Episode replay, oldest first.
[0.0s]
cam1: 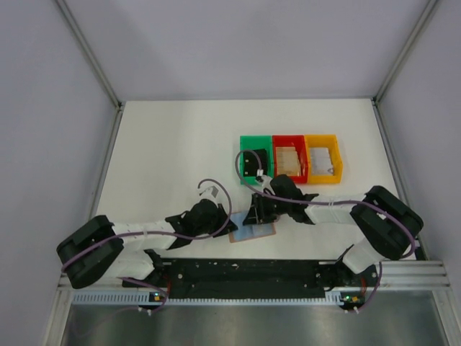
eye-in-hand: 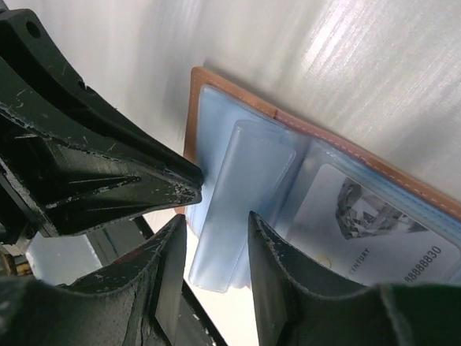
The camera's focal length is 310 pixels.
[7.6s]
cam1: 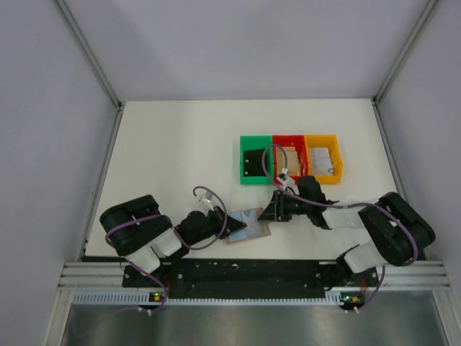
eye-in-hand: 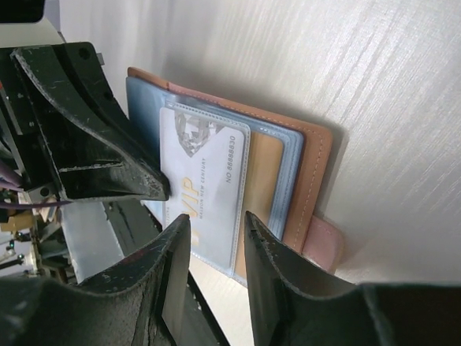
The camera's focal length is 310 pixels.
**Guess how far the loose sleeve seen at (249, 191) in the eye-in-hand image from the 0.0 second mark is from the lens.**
About 146 mm

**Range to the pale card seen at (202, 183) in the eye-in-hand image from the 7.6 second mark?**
About 169 mm

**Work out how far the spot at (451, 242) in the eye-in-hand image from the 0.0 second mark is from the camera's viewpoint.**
About 99 mm

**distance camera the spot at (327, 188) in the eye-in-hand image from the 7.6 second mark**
About 135 mm

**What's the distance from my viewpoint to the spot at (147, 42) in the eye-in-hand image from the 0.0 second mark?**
About 204 mm

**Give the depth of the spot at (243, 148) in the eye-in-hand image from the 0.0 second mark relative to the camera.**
About 142 mm

